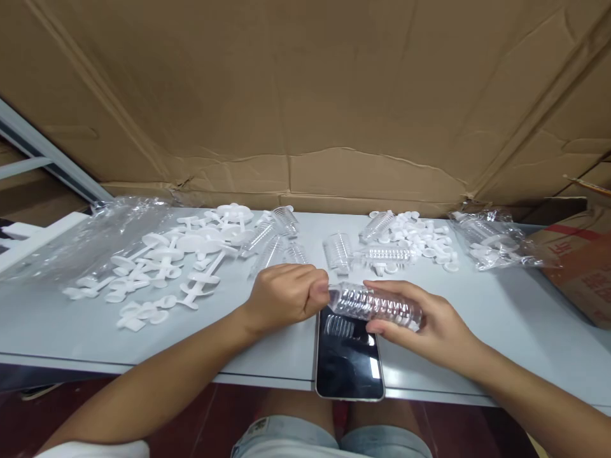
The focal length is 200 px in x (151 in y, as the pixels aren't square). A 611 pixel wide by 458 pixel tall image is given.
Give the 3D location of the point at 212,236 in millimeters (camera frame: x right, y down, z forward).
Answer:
(-182, 20, 407)

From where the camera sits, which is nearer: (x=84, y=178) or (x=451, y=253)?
(x=451, y=253)

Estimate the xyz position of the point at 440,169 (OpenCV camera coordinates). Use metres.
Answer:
(0.268, -0.157, 0.380)

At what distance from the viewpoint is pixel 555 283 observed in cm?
31.2

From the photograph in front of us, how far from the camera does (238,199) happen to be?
50.5 centimetres

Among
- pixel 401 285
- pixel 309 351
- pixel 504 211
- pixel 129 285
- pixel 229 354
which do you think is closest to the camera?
pixel 401 285

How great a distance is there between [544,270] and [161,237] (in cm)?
69.3

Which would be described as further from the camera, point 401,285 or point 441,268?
point 441,268

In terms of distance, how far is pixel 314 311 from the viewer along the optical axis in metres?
0.195

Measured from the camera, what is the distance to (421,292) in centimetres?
18.9

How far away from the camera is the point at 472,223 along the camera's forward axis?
40.7 cm

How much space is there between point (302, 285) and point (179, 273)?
0.278 metres

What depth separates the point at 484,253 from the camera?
13.50 inches

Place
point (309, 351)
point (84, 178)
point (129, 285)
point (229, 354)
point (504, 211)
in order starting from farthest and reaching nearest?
point (84, 178), point (504, 211), point (129, 285), point (309, 351), point (229, 354)

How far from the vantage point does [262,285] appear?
0.692 ft

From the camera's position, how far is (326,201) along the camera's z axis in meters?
0.469

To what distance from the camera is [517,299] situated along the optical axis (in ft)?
0.969

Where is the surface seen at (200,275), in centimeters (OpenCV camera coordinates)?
(-16.5, 9.6, 32.8)

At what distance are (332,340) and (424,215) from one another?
1.291 feet

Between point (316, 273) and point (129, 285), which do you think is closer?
point (316, 273)

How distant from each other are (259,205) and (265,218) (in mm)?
77

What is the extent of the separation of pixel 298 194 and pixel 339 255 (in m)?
0.214

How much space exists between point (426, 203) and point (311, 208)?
10.50 inches
